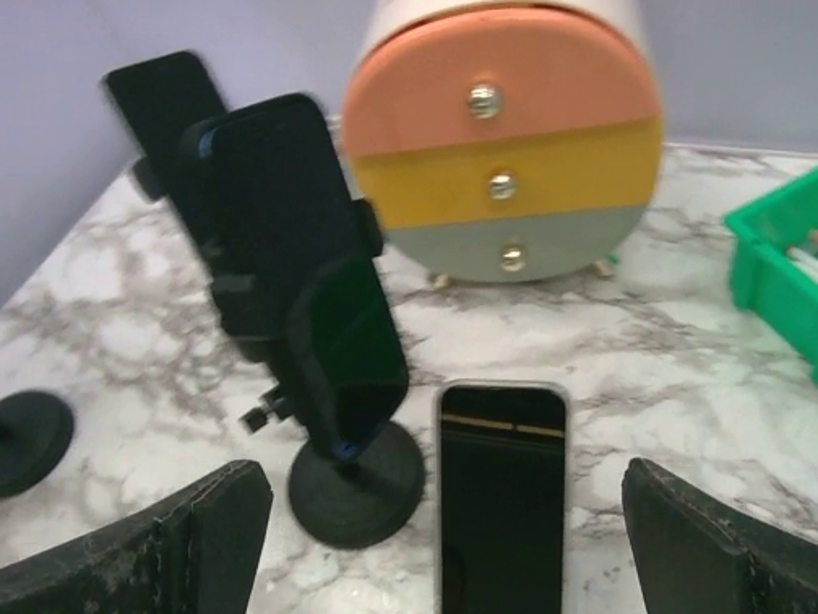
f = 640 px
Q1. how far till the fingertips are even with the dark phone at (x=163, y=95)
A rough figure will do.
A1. Around 33 cm

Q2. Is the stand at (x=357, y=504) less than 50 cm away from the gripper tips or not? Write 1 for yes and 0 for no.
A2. 1

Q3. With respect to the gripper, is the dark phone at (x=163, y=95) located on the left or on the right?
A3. Left

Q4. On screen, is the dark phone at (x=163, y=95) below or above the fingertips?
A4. Above

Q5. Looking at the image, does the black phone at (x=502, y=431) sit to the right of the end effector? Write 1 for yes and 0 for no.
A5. 1

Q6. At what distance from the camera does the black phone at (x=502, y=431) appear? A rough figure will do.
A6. Around 34 cm

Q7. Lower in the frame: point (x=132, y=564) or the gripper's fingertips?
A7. Point (x=132, y=564)

